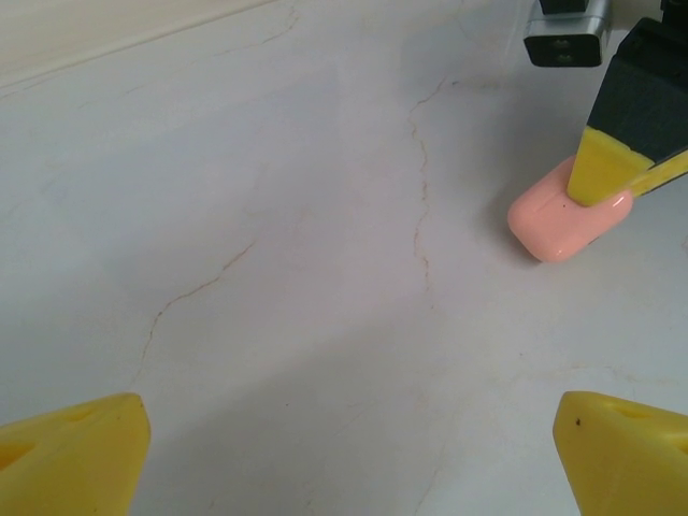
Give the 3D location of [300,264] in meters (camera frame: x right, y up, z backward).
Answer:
(-0.027, -0.006, -0.258)

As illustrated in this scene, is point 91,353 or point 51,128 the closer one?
point 91,353

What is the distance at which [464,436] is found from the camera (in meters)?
0.201

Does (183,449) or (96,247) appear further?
(96,247)

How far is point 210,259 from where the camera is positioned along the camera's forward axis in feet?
0.856

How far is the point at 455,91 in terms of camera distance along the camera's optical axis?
0.358 metres

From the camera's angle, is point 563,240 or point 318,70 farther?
point 318,70

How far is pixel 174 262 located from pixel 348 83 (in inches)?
8.55

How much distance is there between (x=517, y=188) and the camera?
0.293 metres

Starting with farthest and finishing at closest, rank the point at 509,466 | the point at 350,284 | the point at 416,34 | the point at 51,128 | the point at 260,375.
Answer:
1. the point at 416,34
2. the point at 51,128
3. the point at 350,284
4. the point at 260,375
5. the point at 509,466

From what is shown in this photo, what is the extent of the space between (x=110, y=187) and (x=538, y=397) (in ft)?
0.992

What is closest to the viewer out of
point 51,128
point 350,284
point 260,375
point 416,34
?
point 260,375

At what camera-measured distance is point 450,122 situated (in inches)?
13.18

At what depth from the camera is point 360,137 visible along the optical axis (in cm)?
32.6

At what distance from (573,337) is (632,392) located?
3.7 centimetres

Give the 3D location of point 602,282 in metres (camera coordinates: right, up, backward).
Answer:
(0.153, -0.016, -0.249)

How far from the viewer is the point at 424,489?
0.188 meters

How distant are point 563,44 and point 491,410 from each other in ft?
0.692

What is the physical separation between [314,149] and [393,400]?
19.1 cm

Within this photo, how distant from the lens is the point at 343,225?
276 mm

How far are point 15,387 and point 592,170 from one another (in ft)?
1.034

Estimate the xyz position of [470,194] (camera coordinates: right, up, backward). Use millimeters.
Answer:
(86, 42, -290)

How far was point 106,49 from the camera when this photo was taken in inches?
16.20
